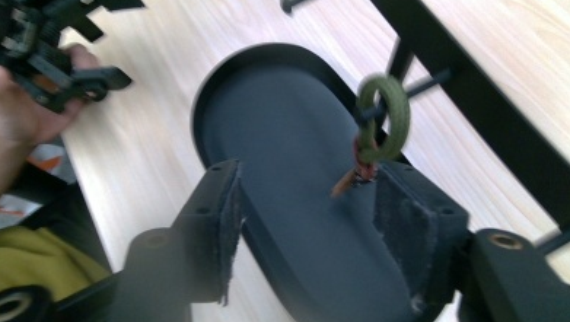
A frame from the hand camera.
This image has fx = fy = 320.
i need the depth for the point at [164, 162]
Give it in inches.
13.0 inches
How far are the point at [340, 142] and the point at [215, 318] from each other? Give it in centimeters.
20.3 centimeters
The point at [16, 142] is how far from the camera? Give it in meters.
0.323 meters
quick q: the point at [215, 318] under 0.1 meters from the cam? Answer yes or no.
no
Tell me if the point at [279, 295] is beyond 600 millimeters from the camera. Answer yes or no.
no
